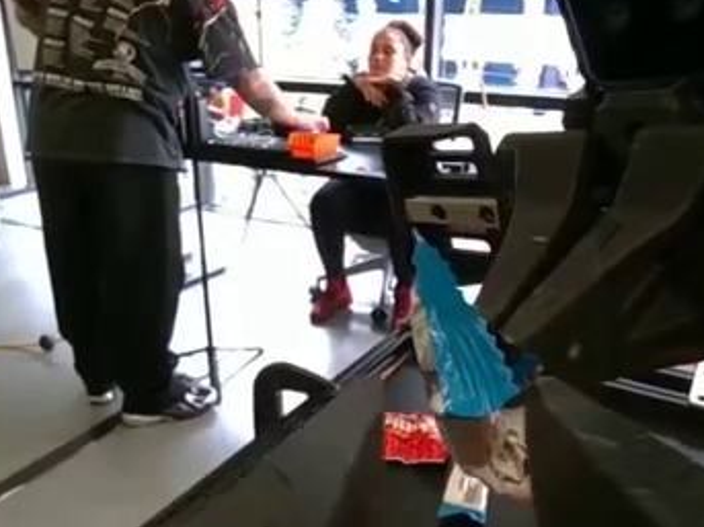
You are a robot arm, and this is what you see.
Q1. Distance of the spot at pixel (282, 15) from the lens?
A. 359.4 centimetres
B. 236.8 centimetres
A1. A

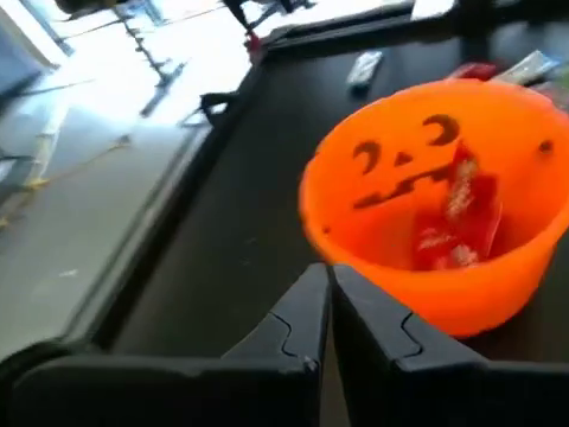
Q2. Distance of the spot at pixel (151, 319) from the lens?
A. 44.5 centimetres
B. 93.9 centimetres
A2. A

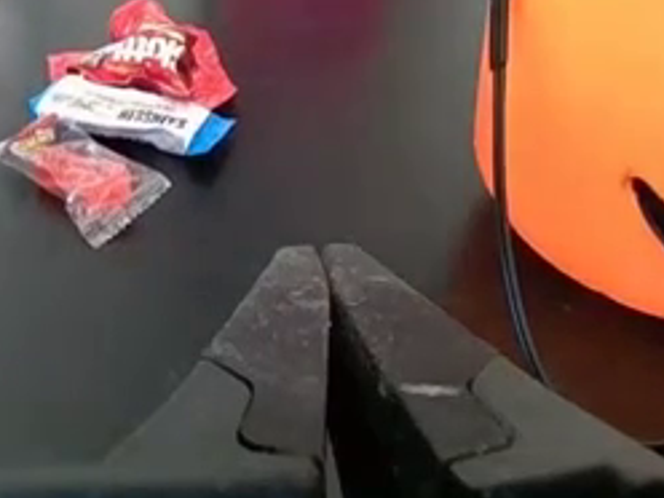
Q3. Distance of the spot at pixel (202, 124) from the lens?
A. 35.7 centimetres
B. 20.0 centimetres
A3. A

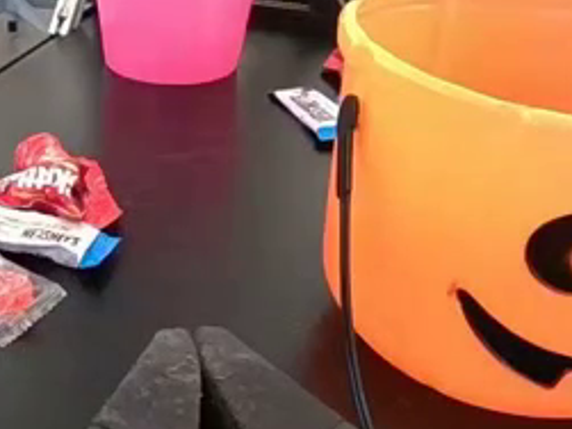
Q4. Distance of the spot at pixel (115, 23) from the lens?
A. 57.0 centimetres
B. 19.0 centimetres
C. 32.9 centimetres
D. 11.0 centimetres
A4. A

